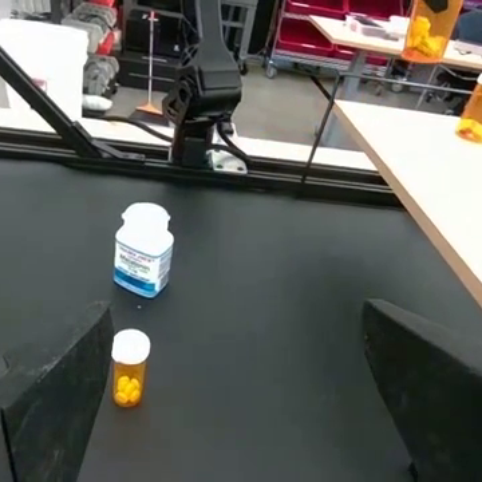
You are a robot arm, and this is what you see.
Input: How long is it, the white bottle at (143, 236) (mm)? Use a full sentence.
Output: The overall length of the white bottle at (143, 236) works out to 89 mm.
Input: the white bottle at (143, 236), width
Give it in mm. Use a full sentence.
Output: The estimated width of the white bottle at (143, 236) is 53 mm.
Input: i need the depth for the white cap at (131, 343)
Give it in mm. Use a full sentence.
Output: The white cap at (131, 343) appears at a camera distance of 305 mm.
Input: How far would I have to move to get from the white bottle at (143, 236) to the white cap at (131, 343) in a straight line (mm)? Reply in plain English.
Output: Straight-line distance, the white bottle at (143, 236) to the white cap at (131, 343): 115 mm.
